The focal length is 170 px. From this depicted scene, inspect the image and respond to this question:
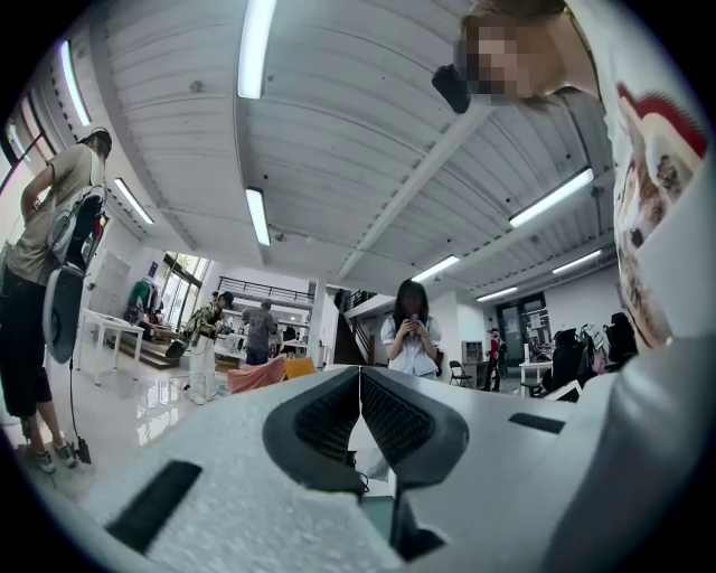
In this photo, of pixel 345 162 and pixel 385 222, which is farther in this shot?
pixel 385 222

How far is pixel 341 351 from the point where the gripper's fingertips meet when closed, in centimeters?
641.8

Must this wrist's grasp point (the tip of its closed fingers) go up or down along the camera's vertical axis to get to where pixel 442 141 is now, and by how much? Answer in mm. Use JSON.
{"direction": "up", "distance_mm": 1440}

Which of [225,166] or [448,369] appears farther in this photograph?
[448,369]

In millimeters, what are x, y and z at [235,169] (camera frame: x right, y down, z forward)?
(-1335, -1283, 1403)

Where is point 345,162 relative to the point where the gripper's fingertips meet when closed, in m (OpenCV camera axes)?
(-0.130, -1.433, 1.538)

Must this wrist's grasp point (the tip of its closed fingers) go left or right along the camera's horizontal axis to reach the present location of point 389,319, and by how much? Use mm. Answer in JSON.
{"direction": "right", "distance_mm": 262}

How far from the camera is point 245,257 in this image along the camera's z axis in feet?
12.201

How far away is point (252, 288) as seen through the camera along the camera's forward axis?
5777 millimetres

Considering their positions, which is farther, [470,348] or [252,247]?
[470,348]

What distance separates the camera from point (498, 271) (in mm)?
3476

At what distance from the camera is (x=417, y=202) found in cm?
206.5

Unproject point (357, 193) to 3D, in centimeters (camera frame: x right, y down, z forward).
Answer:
(1.9, -121.1, 204.7)

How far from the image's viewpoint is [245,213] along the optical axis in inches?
93.51

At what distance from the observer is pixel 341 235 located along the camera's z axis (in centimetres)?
293.4

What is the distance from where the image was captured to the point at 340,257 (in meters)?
3.697

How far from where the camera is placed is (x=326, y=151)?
1522mm

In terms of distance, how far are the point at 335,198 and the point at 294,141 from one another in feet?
2.979

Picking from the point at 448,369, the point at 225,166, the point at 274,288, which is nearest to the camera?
the point at 225,166

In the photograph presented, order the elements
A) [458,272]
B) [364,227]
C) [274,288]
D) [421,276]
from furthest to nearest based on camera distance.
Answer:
[274,288], [458,272], [421,276], [364,227]

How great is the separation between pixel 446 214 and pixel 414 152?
3.583ft

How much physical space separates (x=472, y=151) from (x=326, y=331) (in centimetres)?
642.1

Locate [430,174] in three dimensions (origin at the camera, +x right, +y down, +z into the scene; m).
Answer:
(0.780, -1.171, 1.496)

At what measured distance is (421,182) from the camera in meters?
1.618

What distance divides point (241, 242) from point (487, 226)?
472.3cm

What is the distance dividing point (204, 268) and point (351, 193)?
7.387 metres

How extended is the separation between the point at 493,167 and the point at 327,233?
2638 mm
